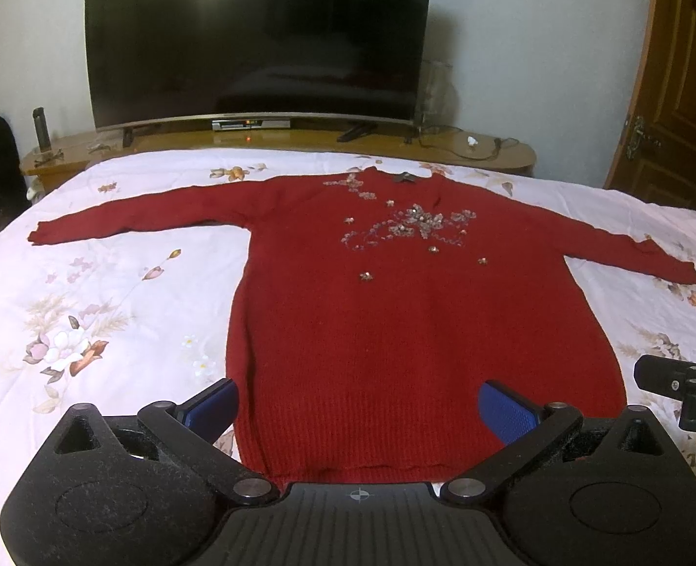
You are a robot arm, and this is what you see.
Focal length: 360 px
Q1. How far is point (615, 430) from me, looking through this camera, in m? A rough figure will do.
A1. Around 0.07 m.

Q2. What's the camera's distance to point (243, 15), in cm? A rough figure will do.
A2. Around 88 cm.

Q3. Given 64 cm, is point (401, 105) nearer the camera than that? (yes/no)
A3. No.

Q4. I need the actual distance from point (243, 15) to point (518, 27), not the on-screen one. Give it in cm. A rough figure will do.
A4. Around 100 cm.

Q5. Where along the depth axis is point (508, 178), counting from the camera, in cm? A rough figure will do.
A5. Around 73 cm.

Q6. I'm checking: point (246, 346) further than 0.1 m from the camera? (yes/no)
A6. Yes.

